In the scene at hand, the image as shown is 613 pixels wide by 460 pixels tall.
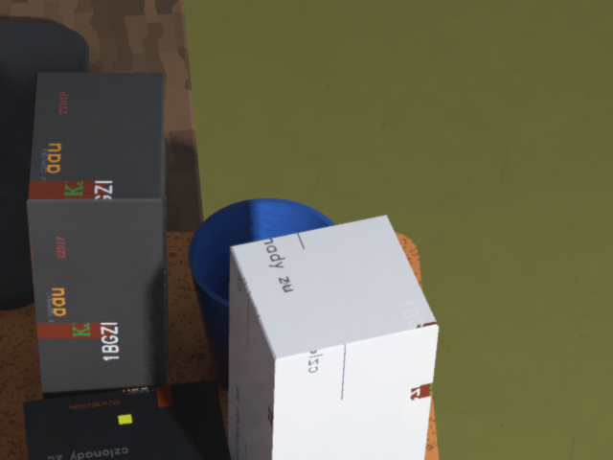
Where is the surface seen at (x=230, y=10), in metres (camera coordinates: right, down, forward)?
(-0.082, -0.237, 2.435)

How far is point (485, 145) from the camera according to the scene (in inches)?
90.58

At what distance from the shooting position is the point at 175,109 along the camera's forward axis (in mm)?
1286

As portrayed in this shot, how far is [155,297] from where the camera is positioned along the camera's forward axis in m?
1.03

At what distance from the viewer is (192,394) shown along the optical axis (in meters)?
1.06

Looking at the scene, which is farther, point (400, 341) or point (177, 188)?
point (177, 188)

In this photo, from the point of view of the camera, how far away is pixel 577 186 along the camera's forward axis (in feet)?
7.42

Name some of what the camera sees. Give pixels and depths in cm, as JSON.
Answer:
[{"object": "box", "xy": [99, 231], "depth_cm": 99.4}]

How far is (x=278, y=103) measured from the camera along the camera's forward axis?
7.658 feet

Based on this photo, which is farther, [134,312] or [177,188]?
[177,188]

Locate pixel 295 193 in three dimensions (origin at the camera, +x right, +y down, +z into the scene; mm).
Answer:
(-11, -37, 2245)

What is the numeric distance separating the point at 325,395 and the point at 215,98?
1.42 meters

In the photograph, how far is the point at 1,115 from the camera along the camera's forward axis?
1263 mm

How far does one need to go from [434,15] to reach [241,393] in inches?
58.60

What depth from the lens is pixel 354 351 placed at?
91.9cm

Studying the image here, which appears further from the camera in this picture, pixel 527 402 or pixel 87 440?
pixel 527 402

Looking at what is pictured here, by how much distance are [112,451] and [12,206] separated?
219 mm

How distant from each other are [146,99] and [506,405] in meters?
1.09
